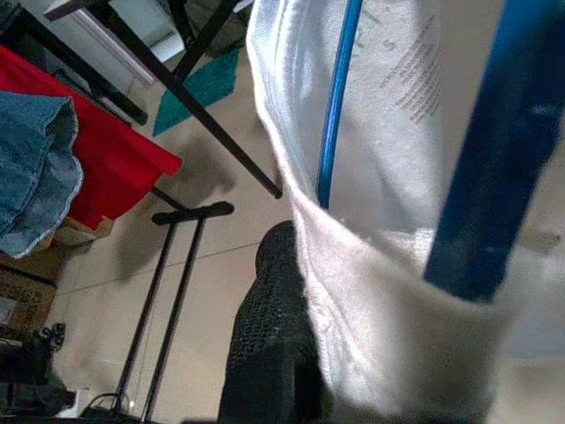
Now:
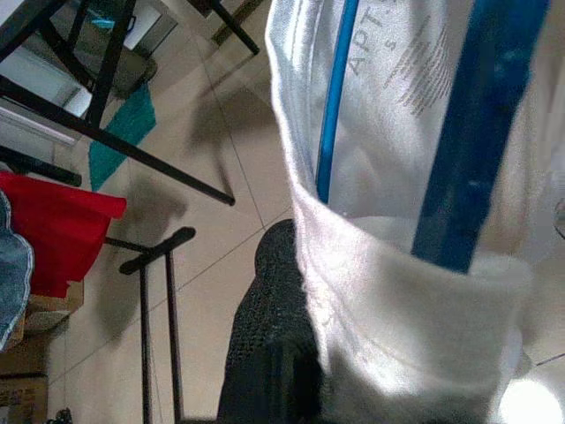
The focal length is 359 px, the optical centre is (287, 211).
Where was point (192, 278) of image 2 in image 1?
[217, 252]
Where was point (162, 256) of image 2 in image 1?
[195, 220]
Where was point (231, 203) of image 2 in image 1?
[277, 196]
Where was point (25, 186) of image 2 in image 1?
[95, 115]
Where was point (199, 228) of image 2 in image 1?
[239, 208]
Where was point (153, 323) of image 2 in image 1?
[164, 280]
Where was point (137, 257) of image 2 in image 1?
[171, 212]
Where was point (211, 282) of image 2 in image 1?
[231, 264]
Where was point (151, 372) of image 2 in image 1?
[147, 324]
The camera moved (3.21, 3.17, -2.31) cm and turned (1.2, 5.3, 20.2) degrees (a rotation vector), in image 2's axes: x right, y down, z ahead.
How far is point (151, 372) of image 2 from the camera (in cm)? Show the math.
In image 1: (147, 324)
Lens distortion: small
Without the rotation = (147, 324) rotated by (-1.2, -5.3, -20.2) degrees = (159, 386)
Shift in y = 386 − 372 = 14 px
Pixels from centre = 386 − 211 = 175 px
Depth = (focal length × move down − pixels from centre × move ahead) / shift = (359 × 3.17 − 175 × (-2.31)) / 14 = (1138.03 − (-404.25)) / 14 = 1542.28 / 14 = 110.2 cm
